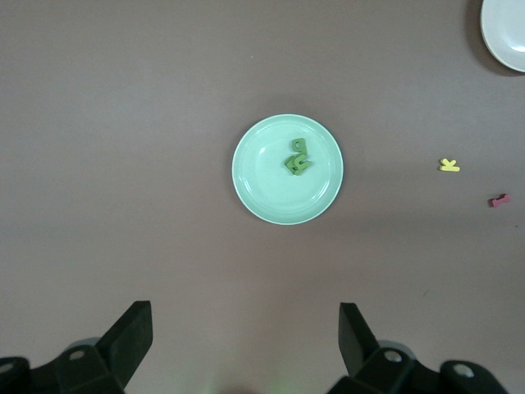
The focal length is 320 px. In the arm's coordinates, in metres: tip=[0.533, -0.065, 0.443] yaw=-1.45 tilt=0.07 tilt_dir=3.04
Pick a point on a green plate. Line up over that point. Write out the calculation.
Green plate: at (277, 196)
Spot straight below the gripper: (263, 196)
Gap right in the picture: about 0.027 m
Gap up in the picture: about 0.000 m
Picture right, in the arm's axes = (cos(yaw), sin(yaw)) = (cos(-1.45), sin(-1.45)) = (0.121, -0.993)
Picture up, in the arm's axes = (-sin(yaw), cos(yaw)) = (0.993, 0.121)
Move = gap right * picture right + gap up * picture up = 0.027 * (0.121, -0.993) + 0.000 * (0.993, 0.121) = (0.003, -0.027) m
Goal = tip + move = (0.533, -0.065) + (0.003, -0.027) = (0.536, -0.092) m
Length of the move = sqrt(0.003^2 + (-0.027)^2) = 0.027 m
Lined up before the move (within 0.02 m)? 0.027 >= 0.02, so no
